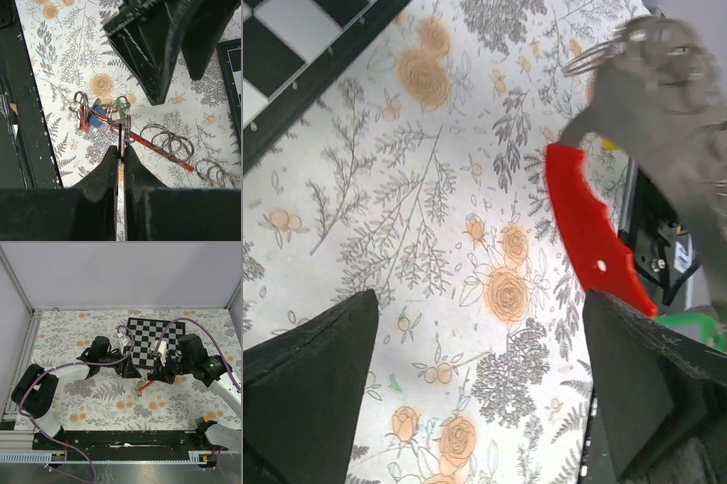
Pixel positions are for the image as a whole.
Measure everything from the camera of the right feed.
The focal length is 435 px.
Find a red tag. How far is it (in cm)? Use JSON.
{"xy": [583, 233], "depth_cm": 19.2}
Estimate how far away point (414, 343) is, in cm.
26.9
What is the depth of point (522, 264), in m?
0.341
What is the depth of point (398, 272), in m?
0.273
